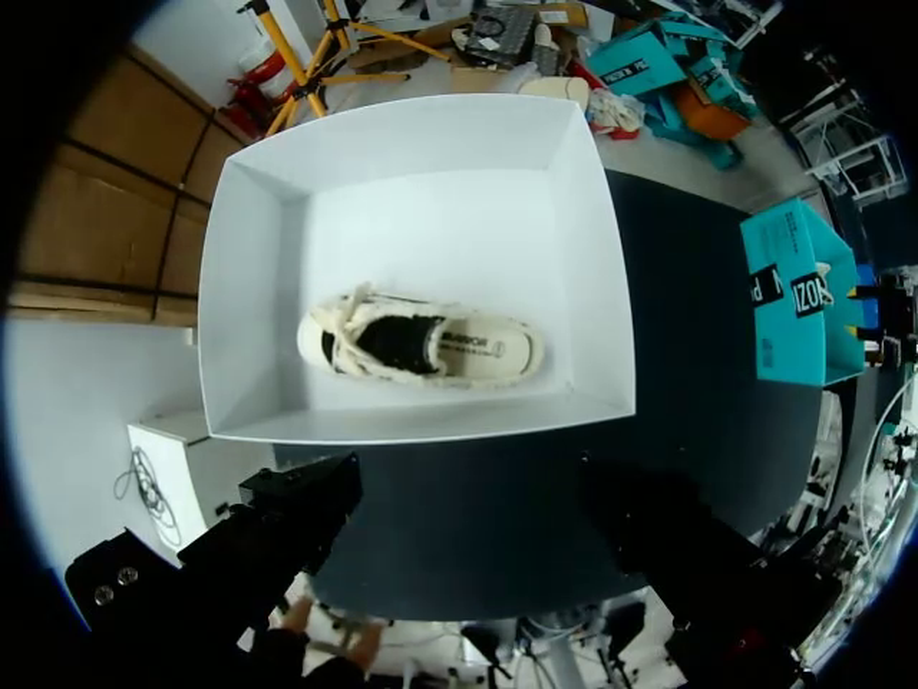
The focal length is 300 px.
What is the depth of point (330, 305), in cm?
27.9
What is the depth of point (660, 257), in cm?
34.7
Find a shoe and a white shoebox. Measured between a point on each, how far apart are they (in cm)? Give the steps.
Shoe: pixel (367, 333), depth ≈ 28.2 cm
White shoebox: pixel (466, 200), depth ≈ 34.0 cm
Offset across the image ≈ 19.4 cm
Depth offset = 34.0 - 28.2 = 5.8 cm
Straight-line distance = sqrt(offset across the image^2 + depth offset^2) = sqrt(19.4^2 + 5.8^2) = 20.2 cm
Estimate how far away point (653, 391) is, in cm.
34.7
